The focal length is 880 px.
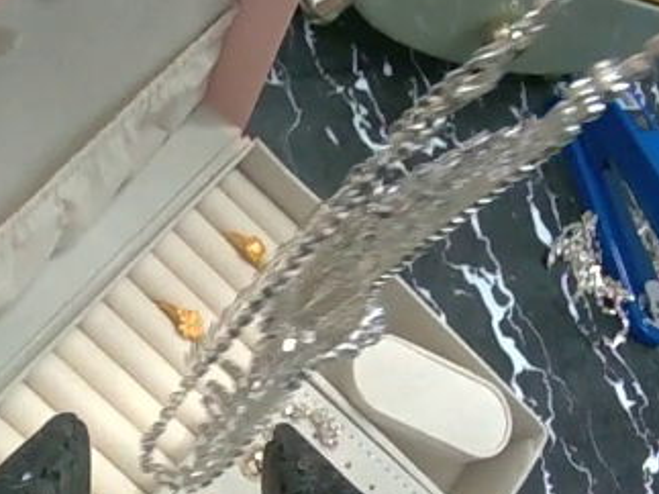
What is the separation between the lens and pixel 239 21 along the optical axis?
30.6 centimetres

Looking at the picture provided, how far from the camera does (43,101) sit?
0.707 ft

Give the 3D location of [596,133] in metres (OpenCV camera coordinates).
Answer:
(0.147, -0.062, 0.533)

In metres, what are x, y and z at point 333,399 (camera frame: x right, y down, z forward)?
(0.001, 0.056, 0.326)

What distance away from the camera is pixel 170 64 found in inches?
11.14

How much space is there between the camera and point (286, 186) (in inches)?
13.63

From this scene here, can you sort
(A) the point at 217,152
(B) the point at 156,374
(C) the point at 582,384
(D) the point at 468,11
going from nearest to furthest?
(B) the point at 156,374 → (A) the point at 217,152 → (D) the point at 468,11 → (C) the point at 582,384

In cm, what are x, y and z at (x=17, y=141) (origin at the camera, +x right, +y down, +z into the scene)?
(-7.9, -2.7, 21.7)

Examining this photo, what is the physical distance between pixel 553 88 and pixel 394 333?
263mm

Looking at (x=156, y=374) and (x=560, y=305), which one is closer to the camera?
(x=156, y=374)

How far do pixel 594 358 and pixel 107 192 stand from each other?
0.312 m

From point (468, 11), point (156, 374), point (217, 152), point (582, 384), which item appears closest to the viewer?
point (156, 374)

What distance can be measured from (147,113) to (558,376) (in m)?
0.290

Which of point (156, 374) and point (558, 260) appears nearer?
point (156, 374)

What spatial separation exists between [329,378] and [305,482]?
22.1cm

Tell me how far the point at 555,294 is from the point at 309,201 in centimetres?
21.1

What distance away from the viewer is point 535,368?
0.481 m

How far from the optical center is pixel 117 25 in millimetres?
226

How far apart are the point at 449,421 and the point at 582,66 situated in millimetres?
252

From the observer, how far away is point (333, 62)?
1.592 feet

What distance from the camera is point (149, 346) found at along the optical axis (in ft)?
1.008

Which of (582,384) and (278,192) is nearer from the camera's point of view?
(278,192)

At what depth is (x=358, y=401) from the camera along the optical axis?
33.0 centimetres
